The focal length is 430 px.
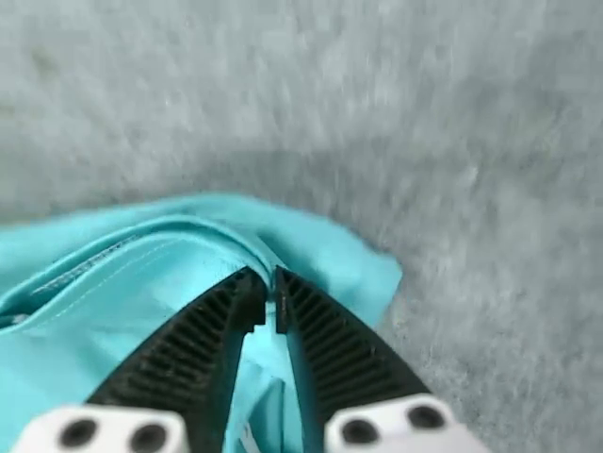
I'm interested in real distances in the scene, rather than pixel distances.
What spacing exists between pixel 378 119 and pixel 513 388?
125 mm

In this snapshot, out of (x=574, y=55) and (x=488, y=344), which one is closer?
(x=574, y=55)

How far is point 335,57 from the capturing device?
0.500 feet

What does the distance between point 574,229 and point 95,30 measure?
0.632ft

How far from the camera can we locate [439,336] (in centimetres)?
17.7

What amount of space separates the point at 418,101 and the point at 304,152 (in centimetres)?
4.5

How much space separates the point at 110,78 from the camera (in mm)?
163

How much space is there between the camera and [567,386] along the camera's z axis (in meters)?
0.177

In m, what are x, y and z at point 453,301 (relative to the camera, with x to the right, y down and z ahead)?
(0.063, 0.032, 0.172)

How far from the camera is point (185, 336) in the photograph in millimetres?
99

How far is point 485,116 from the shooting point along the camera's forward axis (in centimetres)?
15.3

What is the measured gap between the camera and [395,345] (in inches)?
7.11

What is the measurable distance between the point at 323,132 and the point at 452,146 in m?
0.047

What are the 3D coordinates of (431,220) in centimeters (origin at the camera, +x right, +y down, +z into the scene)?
(5.2, 0.0, 16.4)

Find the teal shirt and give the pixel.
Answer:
(142, 275)

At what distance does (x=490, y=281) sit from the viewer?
169mm

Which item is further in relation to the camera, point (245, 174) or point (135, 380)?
point (245, 174)

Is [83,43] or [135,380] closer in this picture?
[135,380]
